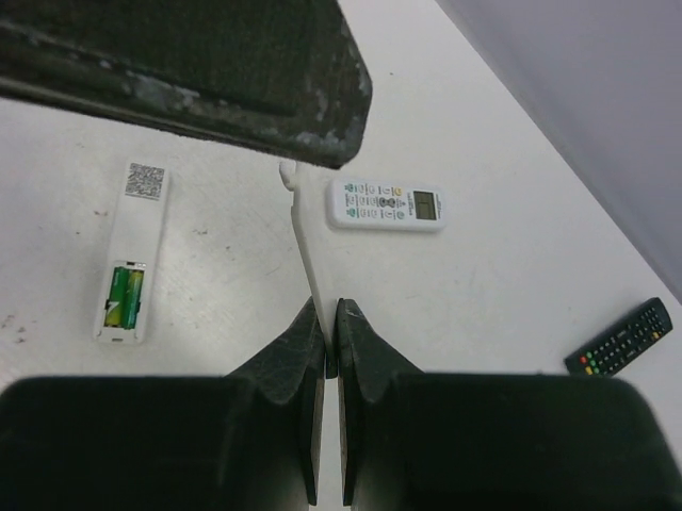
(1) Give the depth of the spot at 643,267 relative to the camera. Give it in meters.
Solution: 0.586
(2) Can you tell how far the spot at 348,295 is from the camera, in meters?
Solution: 0.405
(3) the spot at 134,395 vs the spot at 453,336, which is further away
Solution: spot at 453,336
